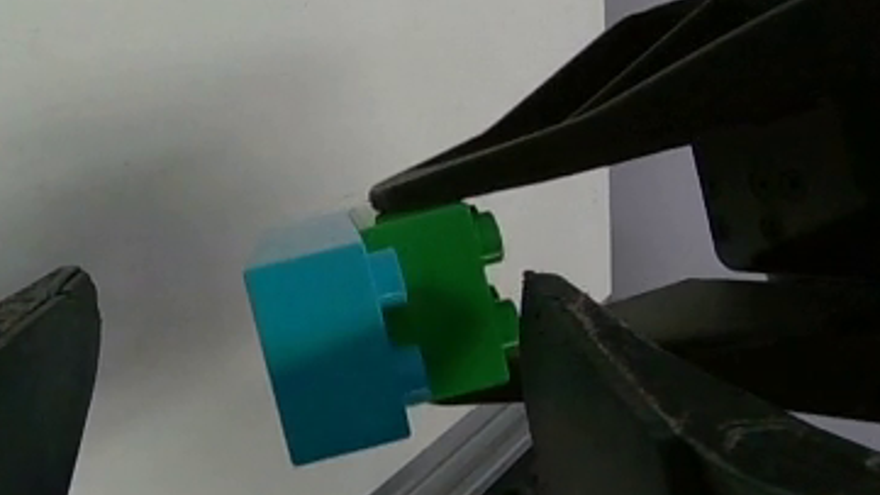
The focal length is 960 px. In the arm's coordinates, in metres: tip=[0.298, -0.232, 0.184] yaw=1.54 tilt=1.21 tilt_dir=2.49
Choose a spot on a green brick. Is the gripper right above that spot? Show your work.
Green brick: pixel (464, 327)
Where the gripper would land: (305, 292)
Gap right in the image ≈ 0.027 m
Gap up in the image ≈ -0.008 m
Image right, in the arm's axes = (cos(yaw), sin(yaw)) = (cos(1.54), sin(1.54)) = (0.031, 1.000)
Image up, in the arm's axes = (-sin(yaw), cos(yaw)) = (-1.000, 0.031)
Move = gap right * image right + gap up * image up = 0.027 * (0.031, 1.000) + (-0.008) * (-1.000, 0.031) = (0.009, 0.027) m
Target = tip + move = (0.298, -0.232) + (0.009, 0.027) = (0.307, -0.205) m
Distance to move = sqrt(0.009^2 + 0.027^2) = 0.028 m
Lined up (within 0.02 m)? 0.028 >= 0.02, so no
